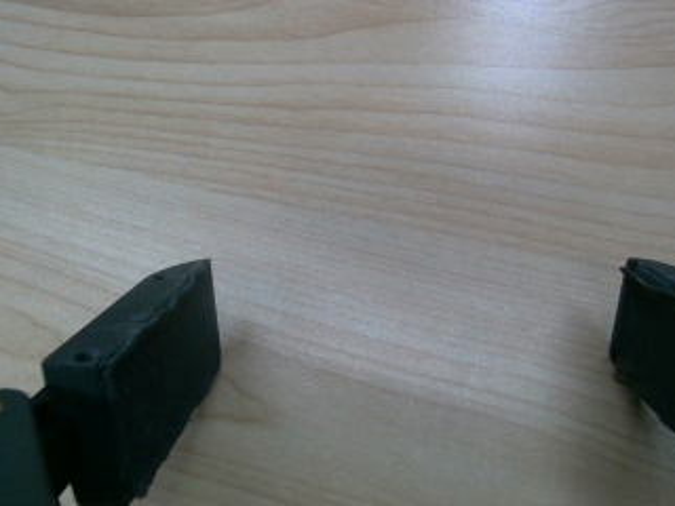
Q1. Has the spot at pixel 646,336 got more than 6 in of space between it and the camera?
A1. No.

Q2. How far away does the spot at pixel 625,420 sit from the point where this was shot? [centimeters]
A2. Roughly 8.8 cm.

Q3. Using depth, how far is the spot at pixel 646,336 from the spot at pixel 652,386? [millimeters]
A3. Roughly 8 mm.

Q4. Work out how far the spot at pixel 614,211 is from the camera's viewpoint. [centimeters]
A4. Roughly 11.0 cm.

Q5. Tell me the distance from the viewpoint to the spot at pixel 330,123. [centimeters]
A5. Roughly 13.2 cm.

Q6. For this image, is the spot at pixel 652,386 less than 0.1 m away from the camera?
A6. Yes.

